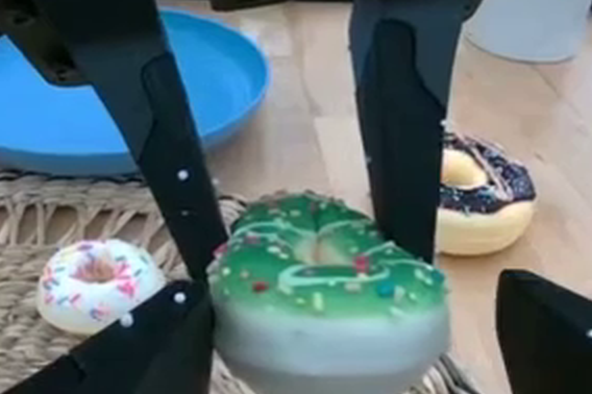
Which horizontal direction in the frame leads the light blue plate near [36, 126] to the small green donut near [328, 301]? right
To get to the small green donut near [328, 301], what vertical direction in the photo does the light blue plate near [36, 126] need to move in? down
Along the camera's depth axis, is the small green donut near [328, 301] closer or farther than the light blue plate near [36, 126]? closer
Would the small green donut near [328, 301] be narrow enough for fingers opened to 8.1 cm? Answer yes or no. yes
